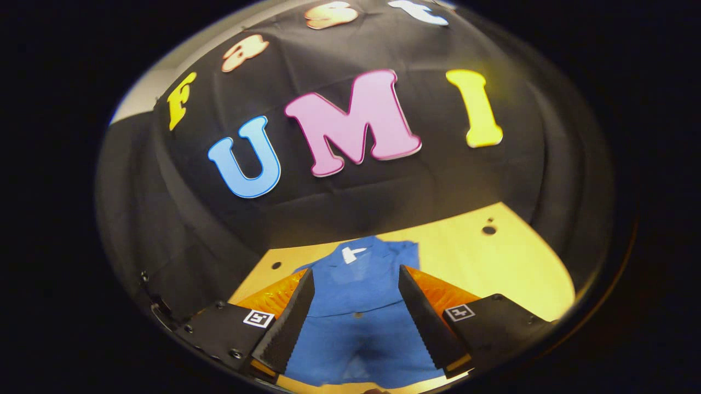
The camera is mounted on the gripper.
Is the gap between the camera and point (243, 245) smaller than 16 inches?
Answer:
no
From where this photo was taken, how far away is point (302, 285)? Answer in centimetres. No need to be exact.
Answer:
11 centimetres
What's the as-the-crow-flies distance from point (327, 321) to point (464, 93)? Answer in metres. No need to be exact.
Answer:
0.88 metres
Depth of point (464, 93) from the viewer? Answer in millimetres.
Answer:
376 millimetres
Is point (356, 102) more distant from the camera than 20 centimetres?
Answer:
yes
